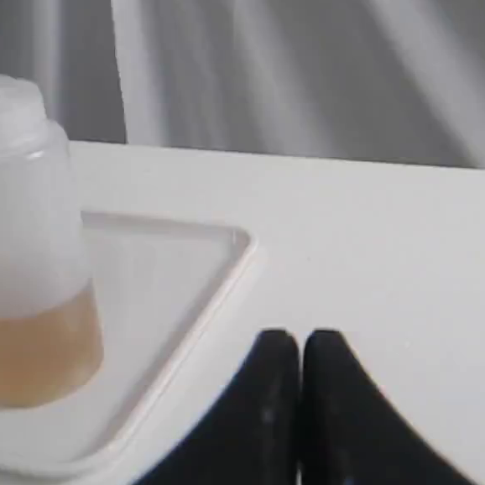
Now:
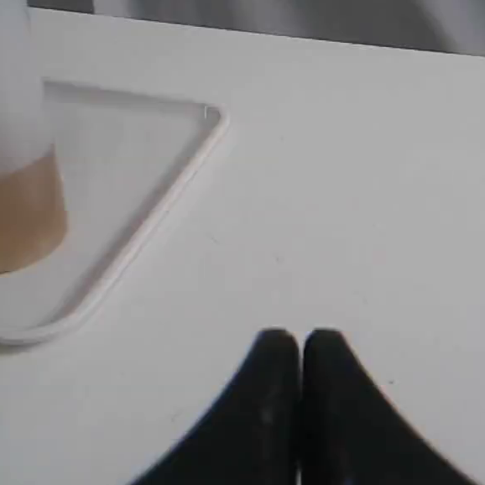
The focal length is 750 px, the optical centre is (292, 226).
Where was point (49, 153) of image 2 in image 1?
[87, 287]
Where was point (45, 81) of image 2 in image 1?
[84, 215]
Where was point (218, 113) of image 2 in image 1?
[247, 237]
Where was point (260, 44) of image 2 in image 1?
[284, 166]
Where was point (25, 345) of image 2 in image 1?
[64, 479]
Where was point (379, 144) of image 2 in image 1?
[402, 262]
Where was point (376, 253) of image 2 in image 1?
[404, 374]
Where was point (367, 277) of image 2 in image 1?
[396, 399]
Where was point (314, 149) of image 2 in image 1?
[338, 269]
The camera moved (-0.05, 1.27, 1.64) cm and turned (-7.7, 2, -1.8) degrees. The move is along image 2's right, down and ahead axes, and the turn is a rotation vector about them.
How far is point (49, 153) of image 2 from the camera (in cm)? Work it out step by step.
Match in image 1: (87, 287)
Lens distortion: small
Without the rotation = (87, 287) rotated by (7.7, -2, 1.8) degrees = (59, 179)
Shift in y = 179 - 153 = 26 px
Pixels from centre = 179 - 226 = -47 px
Depth = (focal length * move down - pixels from centre * move ahead) / shift = (750 * 1.27 - (-47) * 1.64) / 26 = (952.5 - (-77.08)) / 26 = 1029.58 / 26 = 39.6 cm
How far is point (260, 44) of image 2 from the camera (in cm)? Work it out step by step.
Match in image 1: (284, 166)
Lens distortion: small
Without the rotation = (284, 166) rotated by (7.7, -2, 1.8) degrees = (261, 62)
Shift in y = 62 - 44 = 18 px
Pixels from centre = 62 - 226 = -164 px
Depth = (focal length * move down - pixels from centre * move ahead) / shift = (750 * 1.27 - (-164) * 1.64) / 18 = (952.5 - (-268.96)) / 18 = 1221.46 / 18 = 67.9 cm
